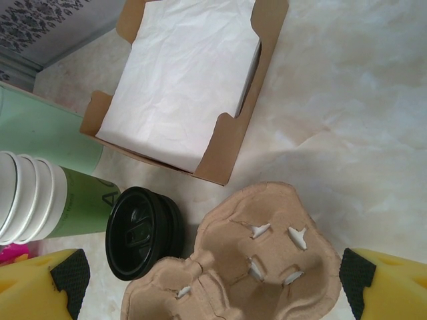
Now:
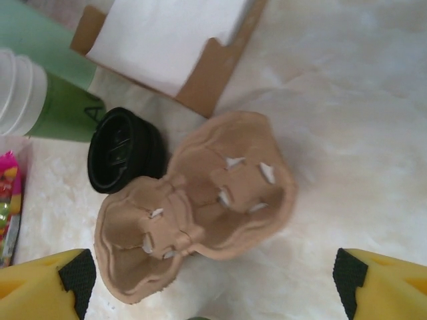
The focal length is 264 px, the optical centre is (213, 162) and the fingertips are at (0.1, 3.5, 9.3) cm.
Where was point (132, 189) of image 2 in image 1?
[157, 272]
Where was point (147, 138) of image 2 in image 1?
[167, 215]
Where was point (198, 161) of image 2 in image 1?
[224, 234]
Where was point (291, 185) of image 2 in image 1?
[332, 258]
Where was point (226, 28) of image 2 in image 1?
[234, 102]
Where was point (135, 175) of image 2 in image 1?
[159, 256]
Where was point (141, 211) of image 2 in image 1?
[167, 293]
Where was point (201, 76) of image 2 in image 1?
[216, 150]
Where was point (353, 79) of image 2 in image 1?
[368, 136]
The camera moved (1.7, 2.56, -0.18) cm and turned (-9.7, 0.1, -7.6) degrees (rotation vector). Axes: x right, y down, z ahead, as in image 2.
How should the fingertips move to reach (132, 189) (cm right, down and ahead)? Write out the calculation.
Same point in image 1: (157, 272)
Lens distortion: small
Corrected for the turn = (157, 272) rotated by (9.7, -0.1, 7.6) degrees = (149, 215)
Parallax in y = 215 - 189 = 26 px
Pixels from centre = 215 - 162 = 53 px
Depth = (focal length * move down - pixels from centre * move ahead) / parallax = (264 * 2.56 - 53 * (-0.18)) / 26 = (675.84 - (-9.54)) / 26 = 685.38 / 26 = 26.4 cm
Right of the camera = (x - centre x) * depth / focal length = (132 - 213) * 26.4 / 264 = -8.1 cm
Down from the camera = (y - centre y) * depth / focal length = (189 - 162) * 26.4 / 264 = 2.7 cm
Offset = (right, down, depth) - fingertips = (-8.1, 2.7, 26.4) - (0.1, 3.5, 9.3) = (-8.2, -0.8, 17.1) cm
Between the fingers? no
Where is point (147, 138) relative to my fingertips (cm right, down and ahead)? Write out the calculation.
Same point in image 1: (167, 215)
Lens distortion: small
Corrected for the turn = (167, 215) rotated by (9.7, -0.1, 7.6) degrees = (164, 163)
Parallax in y = 163 - 138 = 25 px
Pixels from centre = 163 - 162 = 1 px
Depth = (focal length * move down - pixels from centre * move ahead) / parallax = (264 * 2.56 - 1 * (-0.18)) / 25 = (675.84 - (-0.18)) / 25 = 676.02 / 25 = 27.0 cm
Right of the camera = (x - centre x) * depth / focal length = (147 - 213) * 27.0 / 264 = -6.8 cm
Down from the camera = (y - centre y) * depth / focal length = (138 - 162) * 27.0 / 264 = -2.5 cm
Offset = (right, down, depth) - fingertips = (-6.8, -2.5, 27.0) - (0.1, 3.5, 9.3) = (-6.9, -6.0, 17.7) cm
Between the fingers? no
